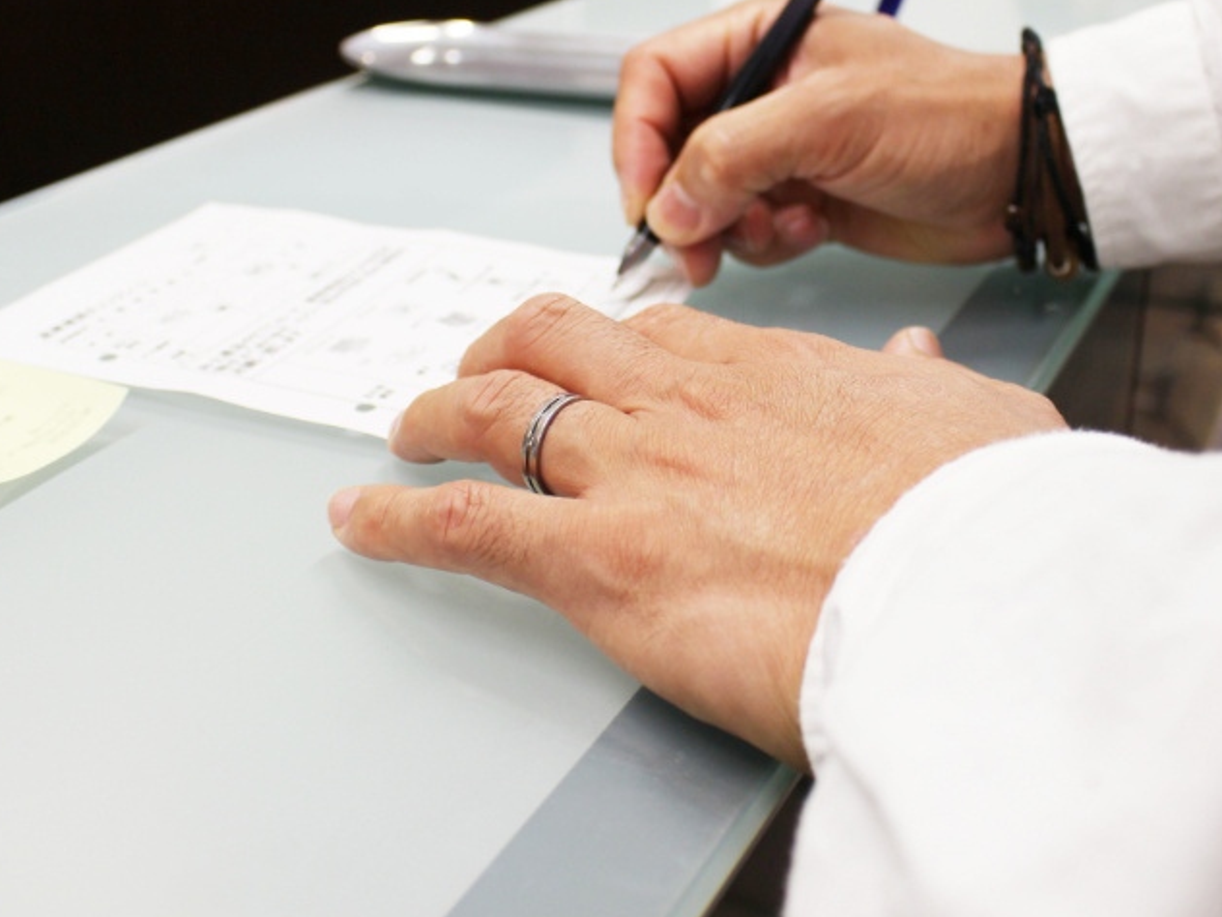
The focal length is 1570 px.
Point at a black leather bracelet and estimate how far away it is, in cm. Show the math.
Position in the image: (1047, 182)
Opposite edges: (1029, 29), (1056, 277)
Apparent size = √((1056 − 1029)² + (277 − 29)²) = 249 px
Real size ≈ 6.9 cm
Depth = focal length × real size ÷ apparent size = 1570 × 6.9 ÷ 249 = 43.5 cm
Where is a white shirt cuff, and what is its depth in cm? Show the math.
Position in the image: (1147, 140)
Opposite edges: (1114, 22), (1180, 260)
Apparent size = √((1180 − 1114)² + (260 − 22)²) = 247 px
Real size ≈ 6.8 cm
Depth = focal length × real size ÷ apparent size = 1570 × 6.8 ÷ 247 = 43.2 cm
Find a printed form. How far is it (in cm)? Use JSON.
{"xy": [292, 308], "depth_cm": 40.1}
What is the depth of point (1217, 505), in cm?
24.6
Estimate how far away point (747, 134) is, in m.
0.42
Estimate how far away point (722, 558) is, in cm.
28.6
